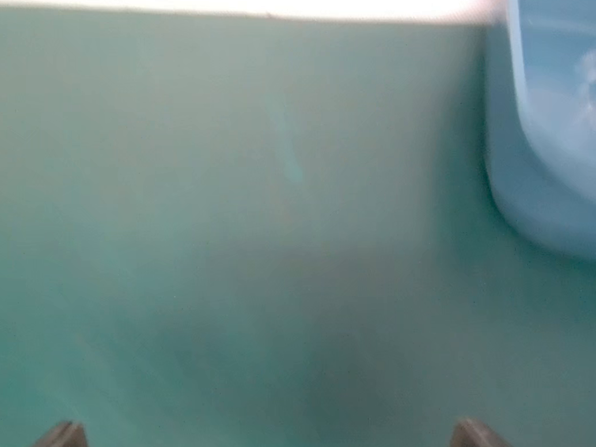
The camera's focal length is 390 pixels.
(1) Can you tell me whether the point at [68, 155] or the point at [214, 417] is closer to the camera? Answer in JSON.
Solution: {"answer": "point at [214, 417]"}
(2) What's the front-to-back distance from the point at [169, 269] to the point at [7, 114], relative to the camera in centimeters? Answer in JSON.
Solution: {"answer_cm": 4.9}
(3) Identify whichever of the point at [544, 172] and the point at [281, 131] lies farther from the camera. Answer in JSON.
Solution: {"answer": "point at [281, 131]"}
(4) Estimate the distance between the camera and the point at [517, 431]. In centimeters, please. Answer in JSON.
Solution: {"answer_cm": 21.6}
